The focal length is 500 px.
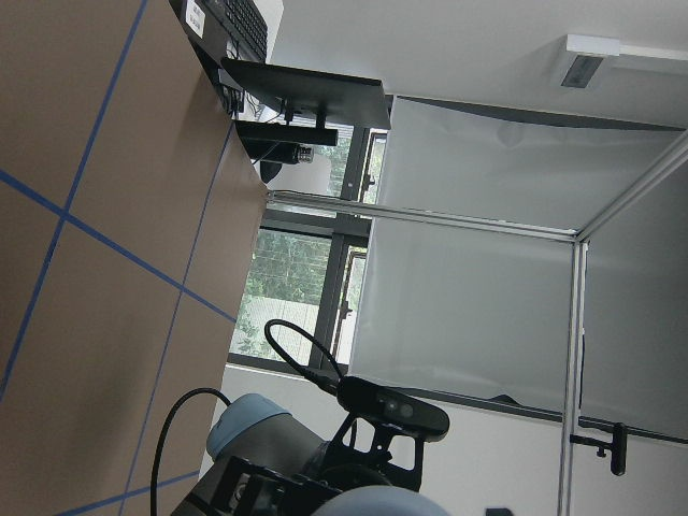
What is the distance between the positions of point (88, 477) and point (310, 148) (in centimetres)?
97.4

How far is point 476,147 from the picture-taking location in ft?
9.659

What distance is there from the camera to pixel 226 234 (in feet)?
4.023

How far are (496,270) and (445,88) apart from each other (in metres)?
1.093

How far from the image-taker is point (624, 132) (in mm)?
2922

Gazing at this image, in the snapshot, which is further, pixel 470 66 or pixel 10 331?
pixel 470 66

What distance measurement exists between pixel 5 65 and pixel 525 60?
2.537 metres

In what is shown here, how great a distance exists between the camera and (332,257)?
9.765 ft

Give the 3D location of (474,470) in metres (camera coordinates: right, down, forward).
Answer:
(0.615, 0.991, 2.350)

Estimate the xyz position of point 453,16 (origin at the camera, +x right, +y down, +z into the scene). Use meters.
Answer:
(0.512, -1.144, 2.340)

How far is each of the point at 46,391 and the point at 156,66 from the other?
515 mm

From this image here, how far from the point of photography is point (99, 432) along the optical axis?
80.3 centimetres

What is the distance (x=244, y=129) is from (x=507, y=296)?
6.234 ft

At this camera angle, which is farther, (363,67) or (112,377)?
(363,67)

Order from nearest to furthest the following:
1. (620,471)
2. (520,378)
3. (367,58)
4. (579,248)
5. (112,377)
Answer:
(112,377) < (620,471) < (579,248) < (520,378) < (367,58)

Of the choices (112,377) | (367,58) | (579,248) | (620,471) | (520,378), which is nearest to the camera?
(112,377)

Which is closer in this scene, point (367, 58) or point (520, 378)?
point (520, 378)

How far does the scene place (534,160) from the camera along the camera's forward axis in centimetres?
290.8

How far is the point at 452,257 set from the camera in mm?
2732

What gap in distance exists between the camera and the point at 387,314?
8.770 feet

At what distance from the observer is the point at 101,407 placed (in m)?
0.796

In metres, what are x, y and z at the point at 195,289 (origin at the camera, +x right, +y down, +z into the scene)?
(-0.326, 0.065, 1.094)

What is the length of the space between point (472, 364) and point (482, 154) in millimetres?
1225
